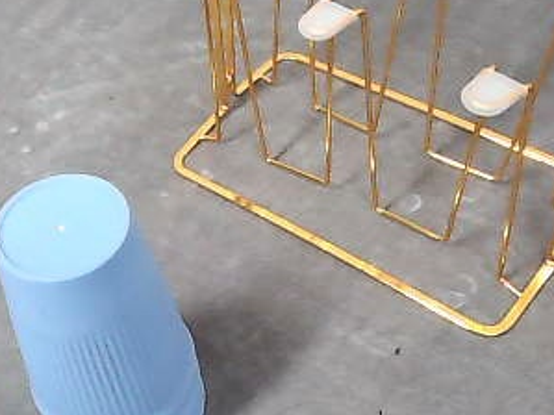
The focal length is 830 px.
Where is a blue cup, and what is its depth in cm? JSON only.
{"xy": [106, 345], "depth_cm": 34.2}
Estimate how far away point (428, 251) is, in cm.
47.1
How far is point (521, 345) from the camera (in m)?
0.429
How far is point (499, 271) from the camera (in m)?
0.448
